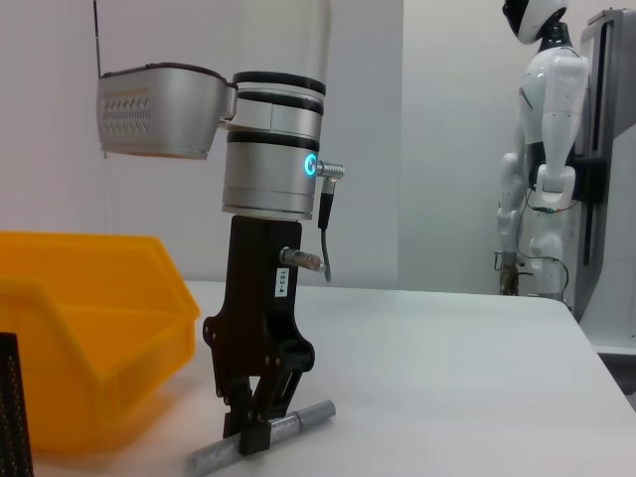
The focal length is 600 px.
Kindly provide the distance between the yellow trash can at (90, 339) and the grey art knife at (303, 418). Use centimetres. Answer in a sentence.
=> Going straight from the yellow trash can at (90, 339) to the grey art knife at (303, 418) covers 19.2 cm.
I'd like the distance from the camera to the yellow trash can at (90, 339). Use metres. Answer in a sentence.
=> In camera coordinates, the yellow trash can at (90, 339) has a depth of 0.488 m.
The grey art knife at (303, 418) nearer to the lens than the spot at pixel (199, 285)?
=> yes
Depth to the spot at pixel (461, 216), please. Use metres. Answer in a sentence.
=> Along the camera's viewing axis, the spot at pixel (461, 216) is 2.387 m out.
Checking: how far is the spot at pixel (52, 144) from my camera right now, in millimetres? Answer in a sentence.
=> The depth of the spot at pixel (52, 144) is 708 mm.
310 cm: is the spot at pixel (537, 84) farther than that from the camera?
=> no
